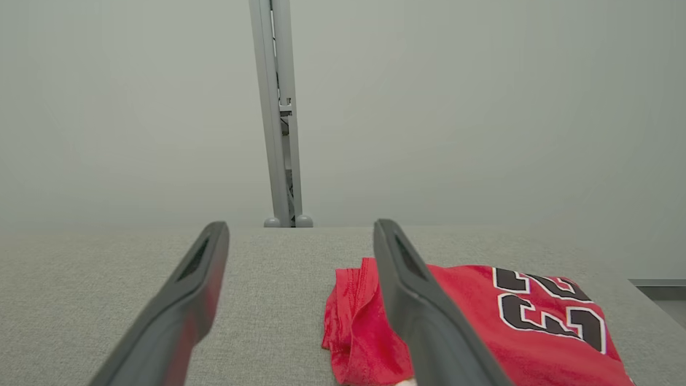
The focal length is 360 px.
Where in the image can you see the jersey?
(486,338)

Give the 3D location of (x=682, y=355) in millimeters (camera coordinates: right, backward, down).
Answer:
(284, -320, 136)

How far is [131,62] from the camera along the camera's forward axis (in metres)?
0.653

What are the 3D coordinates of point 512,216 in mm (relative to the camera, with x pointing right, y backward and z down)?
(359, -818, 50)

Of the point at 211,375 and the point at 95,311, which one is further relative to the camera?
the point at 95,311

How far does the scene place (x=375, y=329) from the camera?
277 mm

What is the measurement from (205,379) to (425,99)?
2.016 ft

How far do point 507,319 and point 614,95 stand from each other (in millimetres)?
626

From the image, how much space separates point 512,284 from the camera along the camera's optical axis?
1.077 feet

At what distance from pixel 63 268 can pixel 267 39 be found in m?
0.506

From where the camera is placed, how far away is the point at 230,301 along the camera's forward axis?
342 mm

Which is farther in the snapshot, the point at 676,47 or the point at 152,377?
the point at 676,47

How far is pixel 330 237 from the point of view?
48.8cm

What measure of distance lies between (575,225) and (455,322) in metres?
0.886

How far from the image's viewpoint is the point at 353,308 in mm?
306

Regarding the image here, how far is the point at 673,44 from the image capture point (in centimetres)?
68.1

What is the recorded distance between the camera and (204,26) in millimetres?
640

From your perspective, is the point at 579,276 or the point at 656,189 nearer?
the point at 579,276
